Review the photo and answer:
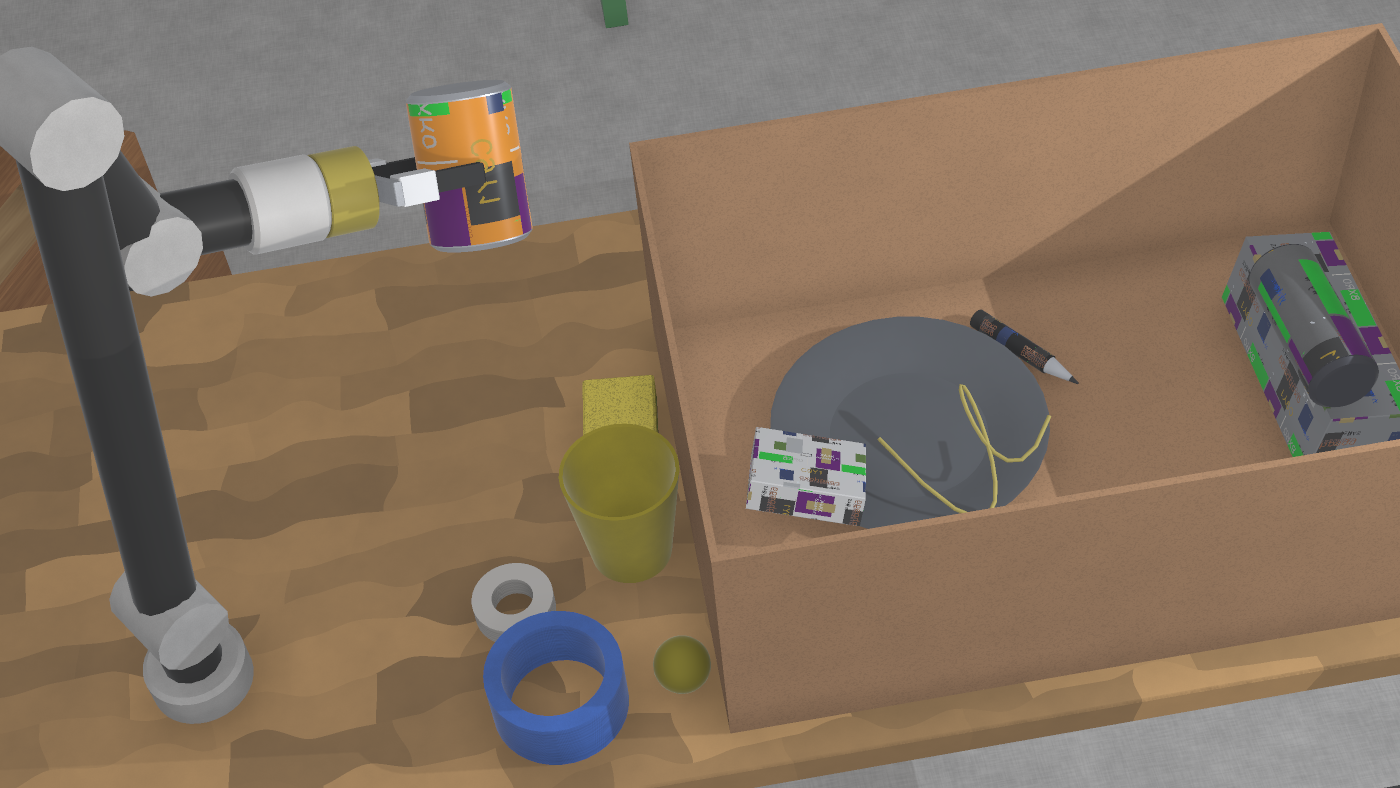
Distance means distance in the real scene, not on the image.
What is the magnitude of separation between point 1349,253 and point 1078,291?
0.763 ft

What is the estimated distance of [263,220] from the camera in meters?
1.31

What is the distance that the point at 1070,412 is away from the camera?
1.61m

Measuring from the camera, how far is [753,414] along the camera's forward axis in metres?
1.63

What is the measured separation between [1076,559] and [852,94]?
1819 mm

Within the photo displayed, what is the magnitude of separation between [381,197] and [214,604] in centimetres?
32.0

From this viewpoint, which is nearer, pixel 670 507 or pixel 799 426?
pixel 670 507

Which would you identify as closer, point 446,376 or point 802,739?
point 802,739

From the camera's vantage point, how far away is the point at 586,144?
3.04m

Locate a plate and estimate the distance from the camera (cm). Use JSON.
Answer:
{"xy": [919, 413], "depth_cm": 161.7}

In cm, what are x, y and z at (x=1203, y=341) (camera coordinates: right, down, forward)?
(41.8, -4.4, 165.0)

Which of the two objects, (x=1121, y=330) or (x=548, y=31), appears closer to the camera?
(x=1121, y=330)

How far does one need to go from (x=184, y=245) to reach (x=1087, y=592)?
654 millimetres

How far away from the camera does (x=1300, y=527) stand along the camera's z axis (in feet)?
4.45

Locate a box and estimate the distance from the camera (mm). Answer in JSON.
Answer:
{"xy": [807, 476], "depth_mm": 1514}

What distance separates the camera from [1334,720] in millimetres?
2330

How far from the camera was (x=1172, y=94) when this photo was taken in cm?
157.8

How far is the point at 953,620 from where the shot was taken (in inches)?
54.28

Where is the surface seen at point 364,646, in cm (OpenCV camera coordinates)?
(-25.7, 19.3, 151.9)
